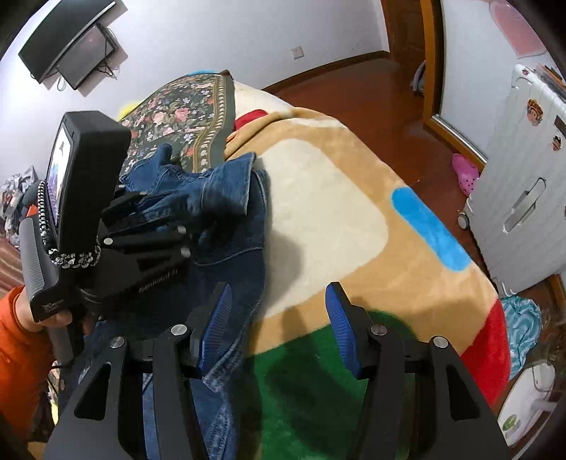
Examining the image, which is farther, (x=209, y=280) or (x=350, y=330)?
(x=209, y=280)

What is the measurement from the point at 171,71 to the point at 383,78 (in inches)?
57.48

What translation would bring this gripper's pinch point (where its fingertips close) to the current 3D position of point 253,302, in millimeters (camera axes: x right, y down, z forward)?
(-21, 18, 41)

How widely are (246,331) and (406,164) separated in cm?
93.2

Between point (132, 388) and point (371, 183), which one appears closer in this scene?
point (132, 388)

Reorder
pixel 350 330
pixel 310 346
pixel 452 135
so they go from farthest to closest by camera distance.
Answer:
1. pixel 452 135
2. pixel 310 346
3. pixel 350 330

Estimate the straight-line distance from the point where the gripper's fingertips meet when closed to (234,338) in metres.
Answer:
0.058

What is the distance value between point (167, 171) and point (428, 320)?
0.372 meters

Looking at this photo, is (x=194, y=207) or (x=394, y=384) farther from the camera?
(x=194, y=207)

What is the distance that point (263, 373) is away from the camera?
0.451 ft

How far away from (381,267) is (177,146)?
401 millimetres

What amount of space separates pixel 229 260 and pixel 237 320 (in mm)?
58

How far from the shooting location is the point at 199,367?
0.062 meters

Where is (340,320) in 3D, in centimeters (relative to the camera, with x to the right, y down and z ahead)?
(2.9, 4.0, 9.2)

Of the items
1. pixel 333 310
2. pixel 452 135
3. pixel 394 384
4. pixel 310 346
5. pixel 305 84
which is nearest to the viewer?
pixel 394 384

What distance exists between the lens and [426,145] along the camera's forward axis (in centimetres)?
78.5

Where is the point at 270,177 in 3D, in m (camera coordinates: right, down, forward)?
(-0.007, -0.065, 0.238)

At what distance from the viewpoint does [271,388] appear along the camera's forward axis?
12.8 cm

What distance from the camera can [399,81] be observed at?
1.065 m

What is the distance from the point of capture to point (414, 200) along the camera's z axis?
0.188m

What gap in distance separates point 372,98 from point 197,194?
1331 millimetres

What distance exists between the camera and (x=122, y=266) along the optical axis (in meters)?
0.133

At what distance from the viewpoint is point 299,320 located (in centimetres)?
15.4

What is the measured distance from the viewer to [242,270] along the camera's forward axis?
0.189m

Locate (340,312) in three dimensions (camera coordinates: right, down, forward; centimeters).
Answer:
(2.9, 3.6, 9.3)

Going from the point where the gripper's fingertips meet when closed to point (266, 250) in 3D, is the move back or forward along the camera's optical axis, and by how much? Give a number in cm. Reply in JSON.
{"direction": "forward", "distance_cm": 6.8}

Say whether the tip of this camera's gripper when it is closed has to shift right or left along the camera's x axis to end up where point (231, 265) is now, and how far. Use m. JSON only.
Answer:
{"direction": "left", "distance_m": 0.043}
